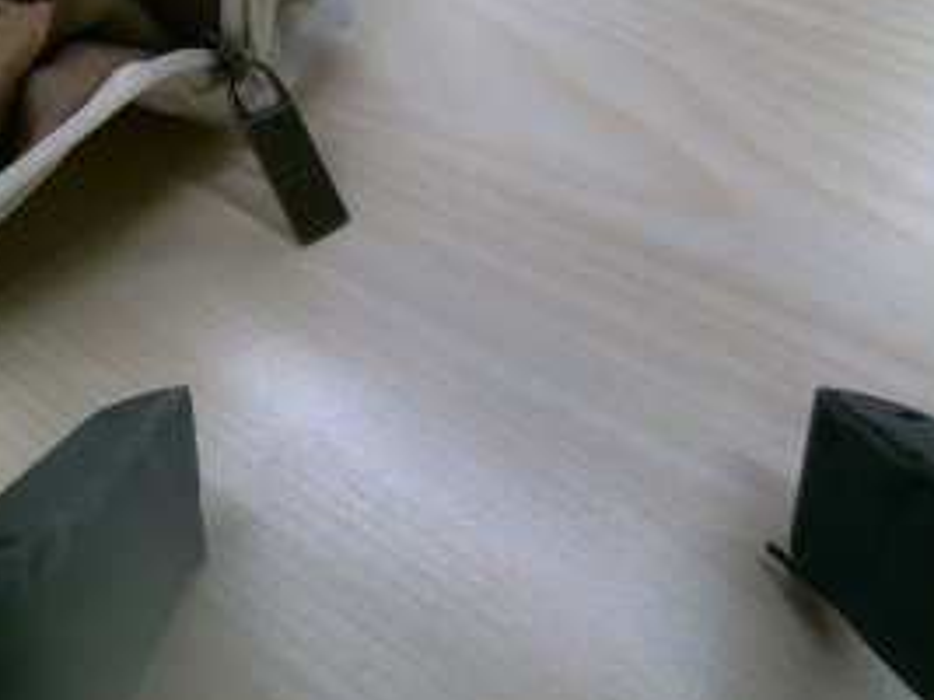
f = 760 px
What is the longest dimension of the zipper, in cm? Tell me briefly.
The object referred to as the zipper is roughly 3.4 cm long.

